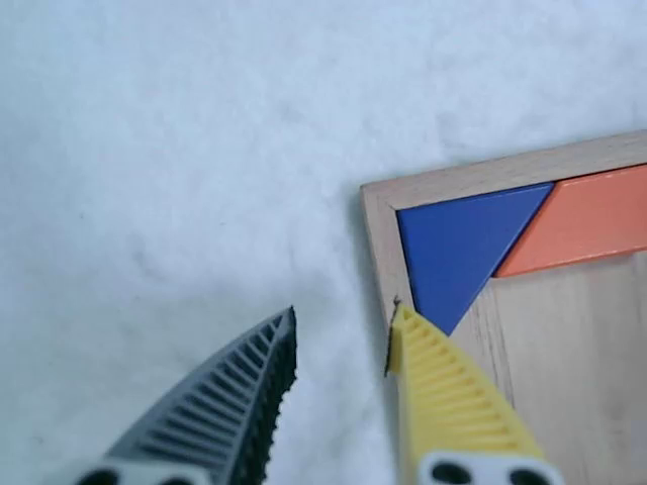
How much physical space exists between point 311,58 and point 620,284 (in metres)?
0.12

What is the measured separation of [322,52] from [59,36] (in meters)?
0.09

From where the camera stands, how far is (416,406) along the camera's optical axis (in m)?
0.09

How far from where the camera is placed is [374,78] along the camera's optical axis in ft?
0.49

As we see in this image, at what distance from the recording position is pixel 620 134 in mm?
141

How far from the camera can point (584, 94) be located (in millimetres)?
149

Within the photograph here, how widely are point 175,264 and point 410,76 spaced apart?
0.10 metres

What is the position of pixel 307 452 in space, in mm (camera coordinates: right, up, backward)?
(-5, -68, -150)

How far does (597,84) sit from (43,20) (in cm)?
18.4

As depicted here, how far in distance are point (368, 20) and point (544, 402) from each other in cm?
13.6

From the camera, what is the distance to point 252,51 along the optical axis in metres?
0.15

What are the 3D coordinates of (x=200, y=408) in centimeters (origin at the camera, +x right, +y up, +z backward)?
(-2.4, -3.3, -9.1)

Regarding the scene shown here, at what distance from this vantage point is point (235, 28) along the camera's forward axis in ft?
0.49

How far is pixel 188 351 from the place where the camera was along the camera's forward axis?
151 millimetres

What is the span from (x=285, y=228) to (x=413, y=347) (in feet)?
0.20

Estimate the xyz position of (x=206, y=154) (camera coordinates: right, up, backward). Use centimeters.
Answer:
(-3.8, 3.0, -15.1)

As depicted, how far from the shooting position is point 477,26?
0.489 feet

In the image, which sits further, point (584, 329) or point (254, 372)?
point (584, 329)

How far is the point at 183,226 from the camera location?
15.1 cm

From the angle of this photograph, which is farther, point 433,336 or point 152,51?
point 152,51
